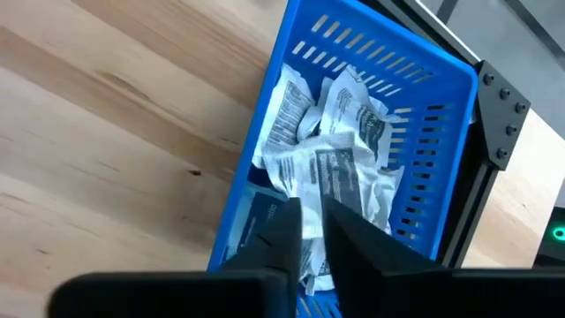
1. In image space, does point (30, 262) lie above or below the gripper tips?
Below
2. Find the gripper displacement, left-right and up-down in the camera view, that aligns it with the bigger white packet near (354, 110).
Right by 1.2 inches; up by 0.9 inches
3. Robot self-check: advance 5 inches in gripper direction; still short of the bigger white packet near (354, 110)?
No
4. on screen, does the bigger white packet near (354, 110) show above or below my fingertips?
Above
